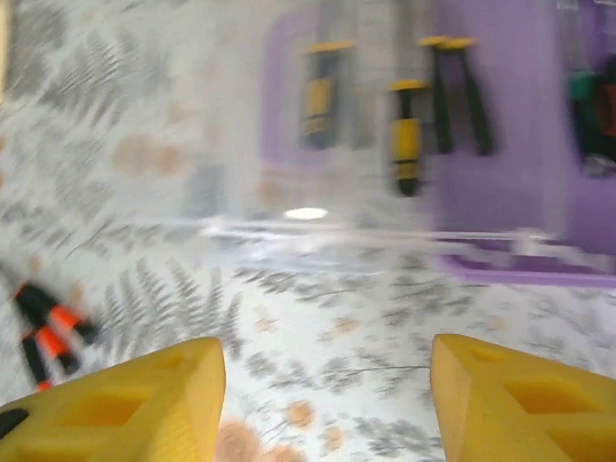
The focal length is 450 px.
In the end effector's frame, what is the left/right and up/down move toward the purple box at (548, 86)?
148 mm right, then 9 mm up

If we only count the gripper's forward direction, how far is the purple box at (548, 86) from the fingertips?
220 mm

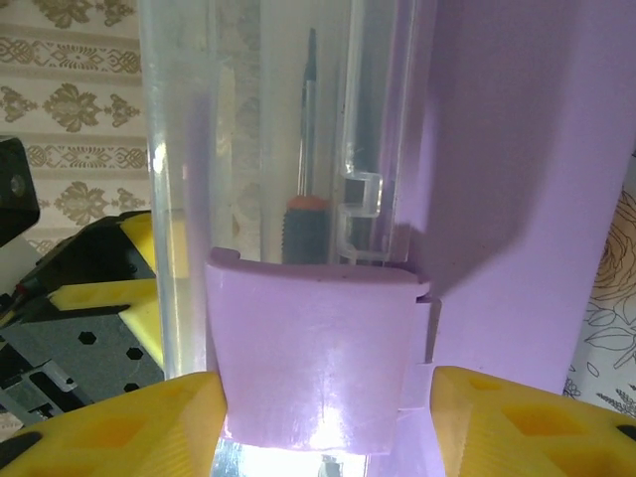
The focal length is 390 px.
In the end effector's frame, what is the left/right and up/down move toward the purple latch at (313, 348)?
3 mm left, then 16 mm up

